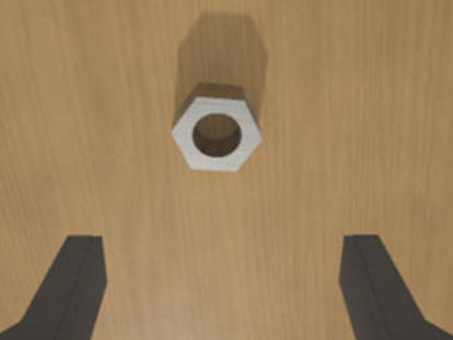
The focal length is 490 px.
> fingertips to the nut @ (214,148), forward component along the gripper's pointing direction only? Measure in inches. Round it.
about 3in
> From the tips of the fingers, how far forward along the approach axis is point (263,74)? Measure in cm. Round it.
about 8cm
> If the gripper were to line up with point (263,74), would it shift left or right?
right
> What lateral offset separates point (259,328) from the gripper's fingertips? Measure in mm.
right: 19mm
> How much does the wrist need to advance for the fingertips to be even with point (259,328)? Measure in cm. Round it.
about 8cm
